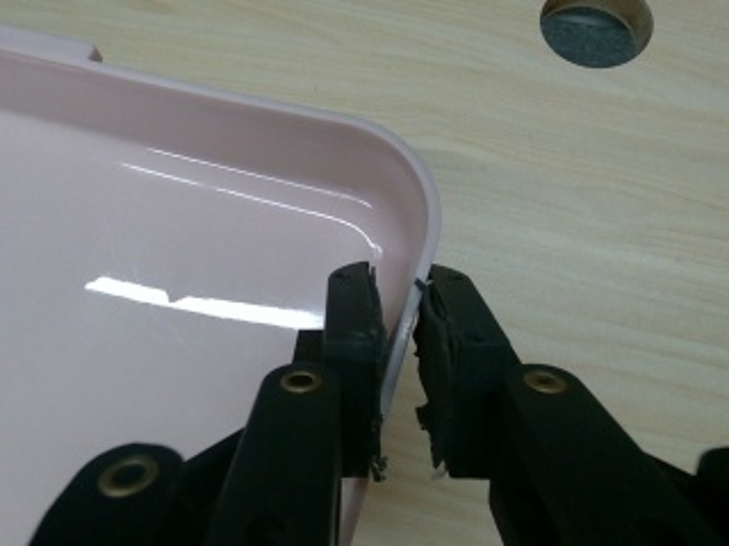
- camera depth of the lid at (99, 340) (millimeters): 147
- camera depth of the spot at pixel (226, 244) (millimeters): 157
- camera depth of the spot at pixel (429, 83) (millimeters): 230
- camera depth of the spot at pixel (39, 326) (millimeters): 148
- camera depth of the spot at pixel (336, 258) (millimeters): 157
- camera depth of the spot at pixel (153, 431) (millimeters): 137
